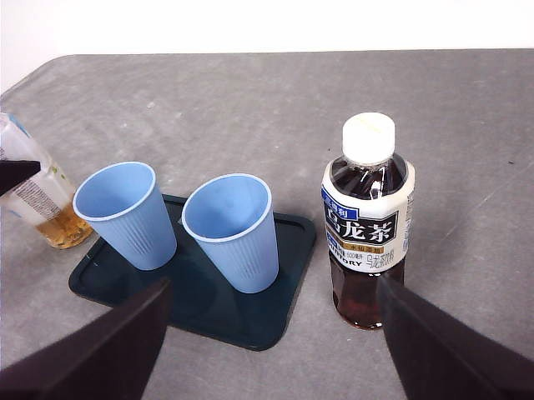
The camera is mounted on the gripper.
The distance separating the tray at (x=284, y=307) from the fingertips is 25.9 cm.
